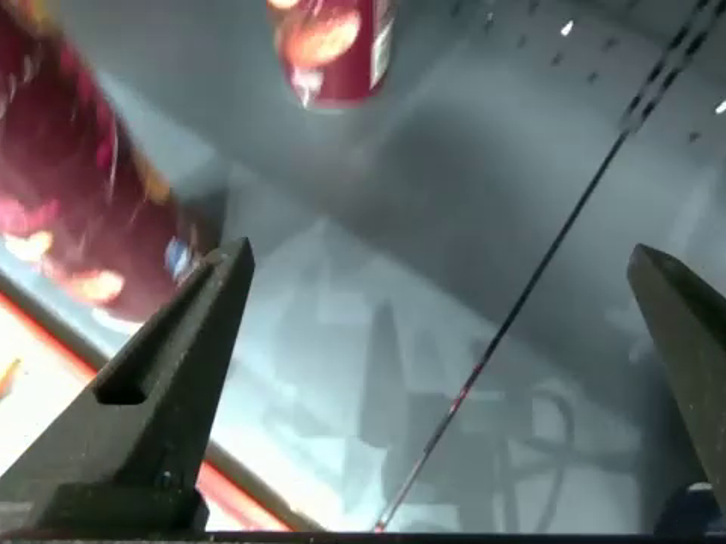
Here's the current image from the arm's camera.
Say how far the surface at column 70, row 132 is from the surface at column 679, row 194. I need it in cm. Use a full sentence. The 3D distance between the surface at column 70, row 132 and the surface at column 679, row 194 comes to 32 centimeters.
60 centimeters — is the surface at column 518, row 262 closer than that to the camera? Write 1 for yes and 0 for no. 1
Is the distance from the camera to the surface at column 70, row 132 smaller than the distance from the camera to the surface at column 708, row 369? Write 1 for yes and 0 for no. 0
How far from the camera would you say the surface at column 442, row 296 is in cm? Use a full sentence. The distance between the camera and the surface at column 442, row 296 comes out to 27 centimeters.
I need the actual distance from the surface at column 708, row 369 to the surface at column 64, row 473, not the on-screen one. I need it in cm. Use a full sentence. As the crow flies, the surface at column 708, row 369 to the surface at column 64, row 473 is 10 centimeters.
Please tell me the depth of the surface at column 159, row 245 as seen from the camera. I need it in cm. Use a full sentence. The distance between the camera and the surface at column 159, row 245 comes out to 21 centimeters.
depth of the surface at column 679, row 194
I need it in cm. Use a full sentence. The z-distance from the camera to the surface at column 679, row 194 is 29 centimeters.
